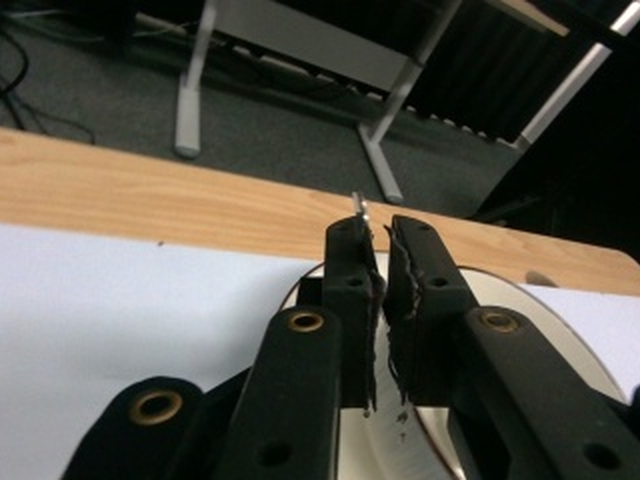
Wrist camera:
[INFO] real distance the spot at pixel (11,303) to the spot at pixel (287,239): 17 cm.
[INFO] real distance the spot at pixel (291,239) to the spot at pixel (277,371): 25 cm.
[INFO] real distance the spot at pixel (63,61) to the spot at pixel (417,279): 167 cm.
